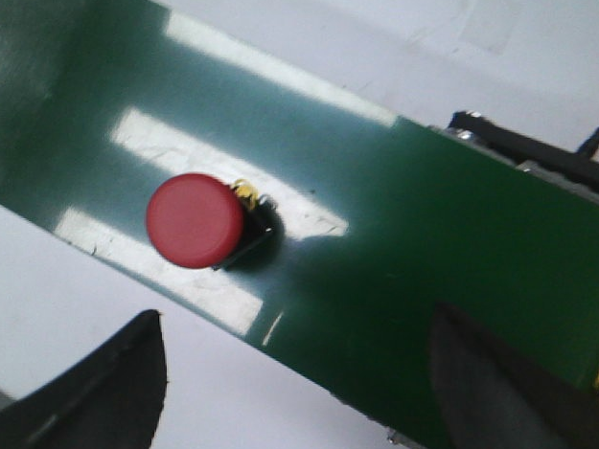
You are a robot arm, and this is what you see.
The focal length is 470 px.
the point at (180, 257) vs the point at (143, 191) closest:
The point at (180, 257)
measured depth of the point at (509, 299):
23.7 cm
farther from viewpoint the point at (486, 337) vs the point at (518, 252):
The point at (518, 252)
